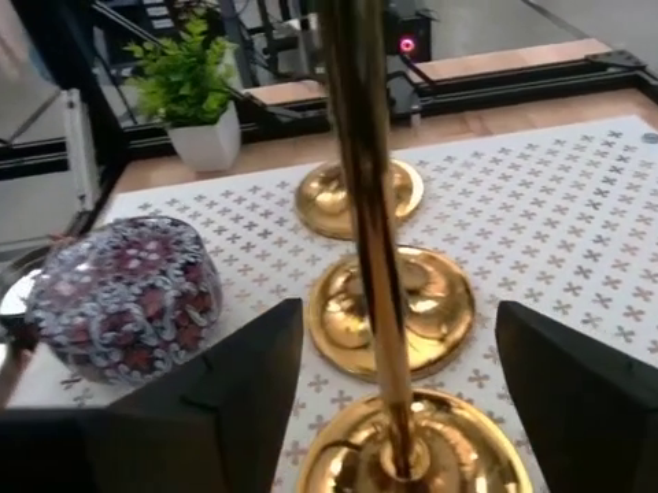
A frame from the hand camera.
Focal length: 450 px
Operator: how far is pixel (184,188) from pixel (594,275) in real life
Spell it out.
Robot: Twenty-two centimetres.
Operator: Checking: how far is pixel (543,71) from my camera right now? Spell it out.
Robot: Sixty-two centimetres.
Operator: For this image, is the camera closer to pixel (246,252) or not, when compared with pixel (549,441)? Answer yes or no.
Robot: No.
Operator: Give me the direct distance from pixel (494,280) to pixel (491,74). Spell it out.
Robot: Fifty-six centimetres.
